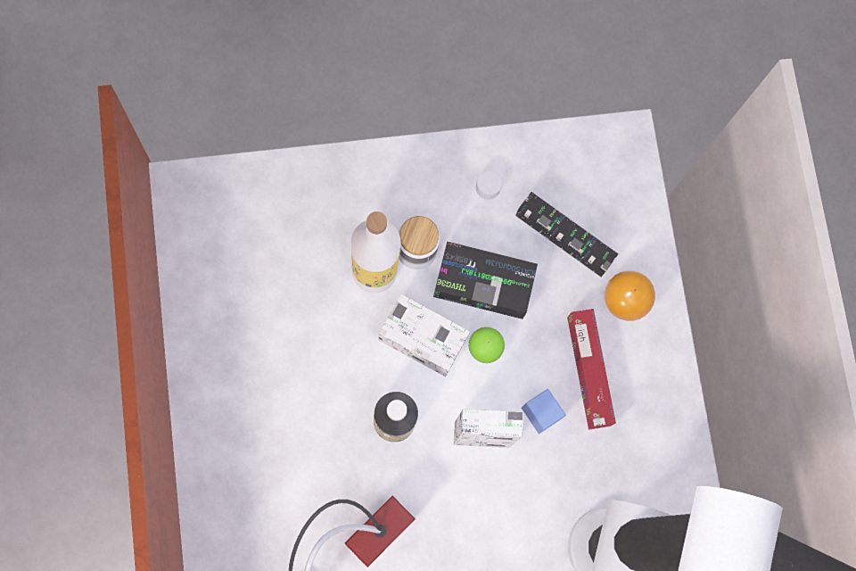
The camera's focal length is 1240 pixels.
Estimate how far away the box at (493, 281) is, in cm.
204.0
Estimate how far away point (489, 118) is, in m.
2.872
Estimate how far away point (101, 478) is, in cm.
264.0
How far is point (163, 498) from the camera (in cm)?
182.3
